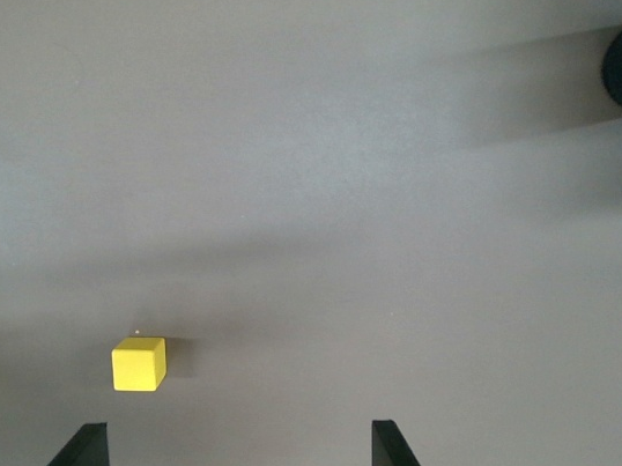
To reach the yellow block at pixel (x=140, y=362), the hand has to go left.
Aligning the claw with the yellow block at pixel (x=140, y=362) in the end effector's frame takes 13.1 centimeters left and 8.7 centimeters down.
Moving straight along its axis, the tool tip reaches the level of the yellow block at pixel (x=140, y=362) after 33.1 centimeters.
